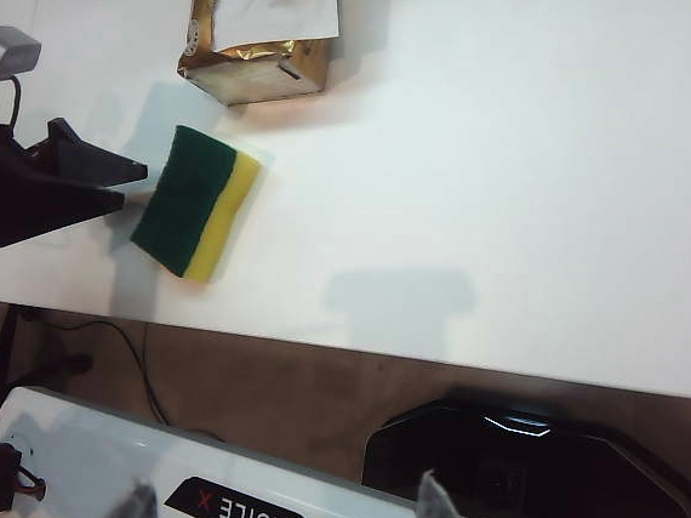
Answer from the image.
end effector to the sponge near (206, 178) axial:
318 mm
end effector to the brown cardboard box near (263, 72) axial:
326 mm
TCP lateral offset to the sponge near (206, 178):
Left 97 mm
horizontal and vertical fingertip correction for the brown cardboard box near (263, 72):
Left 51 mm; up 1 mm
